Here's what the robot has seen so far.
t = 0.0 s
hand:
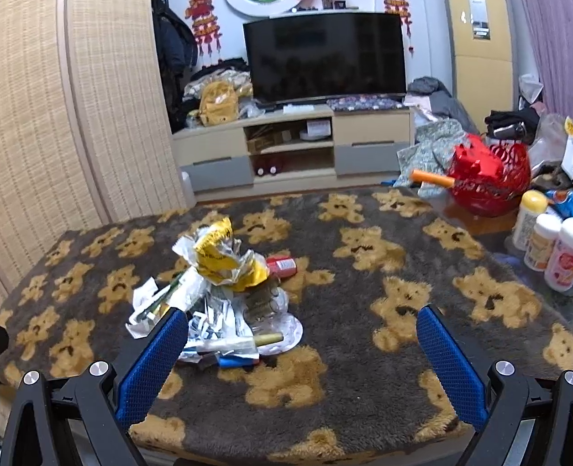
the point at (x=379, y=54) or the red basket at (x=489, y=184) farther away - The point at (x=379, y=54).
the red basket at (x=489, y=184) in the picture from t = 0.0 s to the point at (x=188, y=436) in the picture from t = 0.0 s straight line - 589 millimetres.
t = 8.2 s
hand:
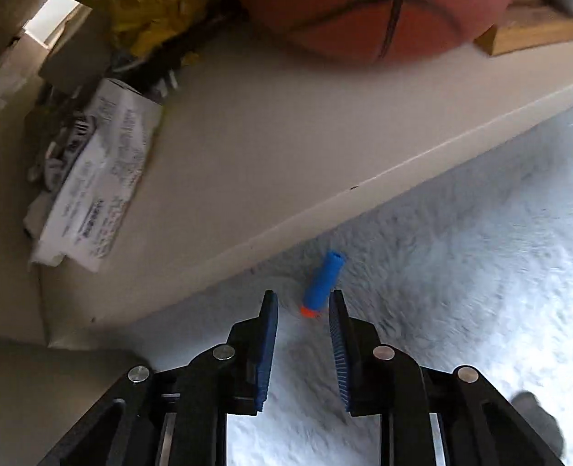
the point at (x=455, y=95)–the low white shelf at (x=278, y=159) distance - 91 millimetres.
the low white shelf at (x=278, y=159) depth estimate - 120 millimetres.
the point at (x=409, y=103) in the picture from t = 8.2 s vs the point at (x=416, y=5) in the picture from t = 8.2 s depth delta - 47 millimetres.
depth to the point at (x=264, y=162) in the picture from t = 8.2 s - 122 millimetres.
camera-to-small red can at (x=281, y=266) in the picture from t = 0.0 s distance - 398 millimetres.
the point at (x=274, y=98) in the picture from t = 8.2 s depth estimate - 125 millimetres.
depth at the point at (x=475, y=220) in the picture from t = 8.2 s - 153 millimetres.
